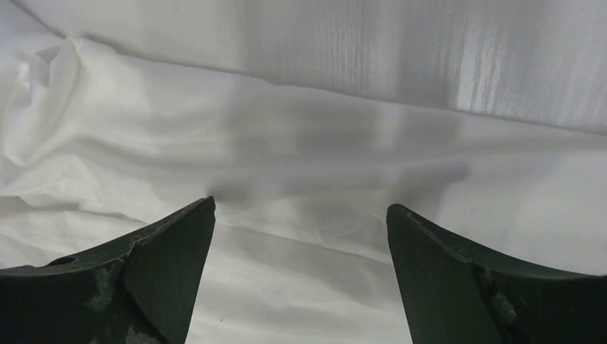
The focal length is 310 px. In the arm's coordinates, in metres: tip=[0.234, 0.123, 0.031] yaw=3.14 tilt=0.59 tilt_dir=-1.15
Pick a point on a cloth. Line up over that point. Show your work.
Cloth: at (137, 135)
Where the gripper would land: (309, 191)
Offset right in the image ≈ -0.105 m
Offset up in the image ≈ 0.025 m
Image right, in the arm's axes = (cos(yaw), sin(yaw)) = (cos(3.14), sin(3.14)) = (-1.000, 0.002)
Image up, in the arm's axes = (-sin(yaw), cos(yaw)) = (-0.002, -1.000)
Move = offset right × image right + offset up × image up = -0.105 × (-1.000, 0.002) + 0.025 × (-0.002, -1.000) = (0.105, -0.025) m
New position = tip + move = (0.234, 0.123) + (0.105, -0.025) = (0.339, 0.098) m
Length of the move = √(0.105² + (-0.025)²) = 0.108 m
Already lined up (within 0.02 m)? 0.108 ≥ 0.02, so no
